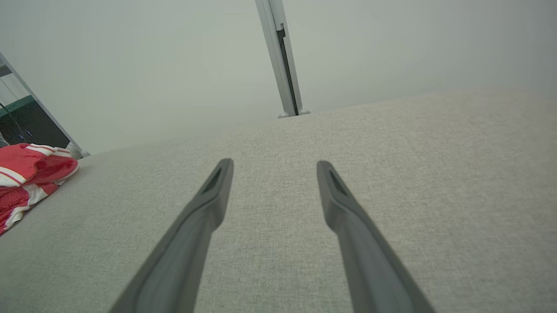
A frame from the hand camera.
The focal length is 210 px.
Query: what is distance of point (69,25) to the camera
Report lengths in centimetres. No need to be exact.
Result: 64 cm
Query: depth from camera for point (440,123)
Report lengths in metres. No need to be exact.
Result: 0.28 m
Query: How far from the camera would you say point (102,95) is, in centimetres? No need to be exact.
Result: 78 cm
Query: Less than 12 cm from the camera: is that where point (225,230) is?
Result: no
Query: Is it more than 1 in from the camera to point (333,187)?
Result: yes
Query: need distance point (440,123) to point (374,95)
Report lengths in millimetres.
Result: 395 mm
